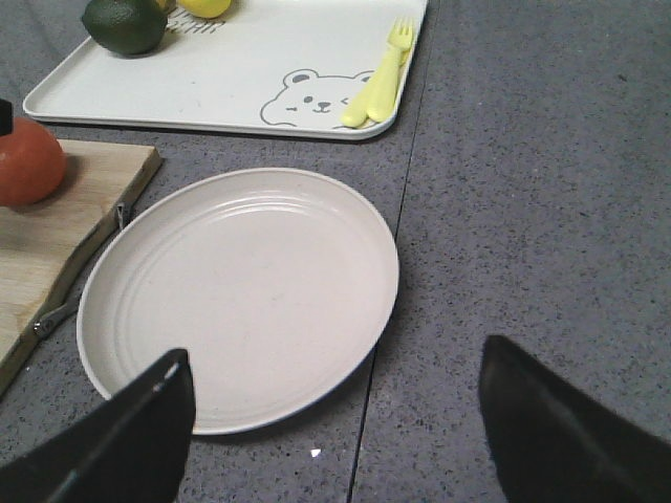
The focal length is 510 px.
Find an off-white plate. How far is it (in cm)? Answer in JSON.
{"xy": [262, 269], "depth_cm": 35.2}
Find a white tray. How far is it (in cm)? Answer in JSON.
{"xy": [238, 72], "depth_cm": 52.7}
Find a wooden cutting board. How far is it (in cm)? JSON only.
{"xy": [49, 236], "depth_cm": 38.2}
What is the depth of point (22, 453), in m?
0.288
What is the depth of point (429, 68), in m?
0.496
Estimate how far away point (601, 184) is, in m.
0.369
